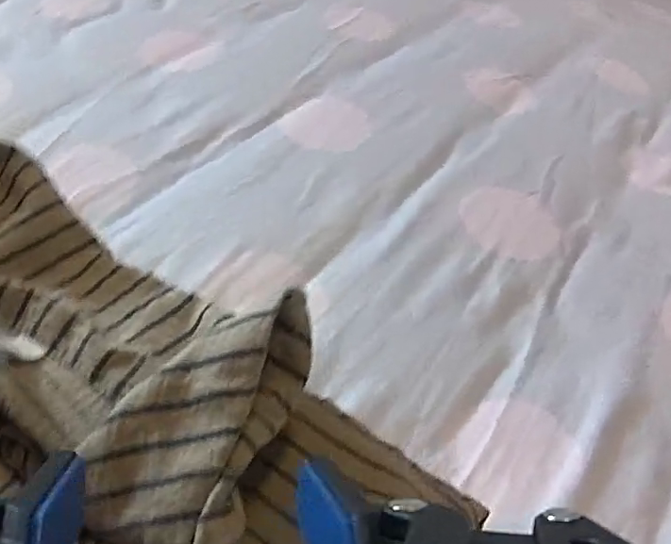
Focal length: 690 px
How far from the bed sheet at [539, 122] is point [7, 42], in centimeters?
46 centimeters
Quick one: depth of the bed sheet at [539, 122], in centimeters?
57 centimeters
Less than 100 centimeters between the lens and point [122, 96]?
Yes
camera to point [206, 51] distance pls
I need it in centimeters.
58 centimeters
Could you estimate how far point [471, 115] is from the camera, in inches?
22 inches
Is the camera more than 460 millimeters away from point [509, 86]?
Yes
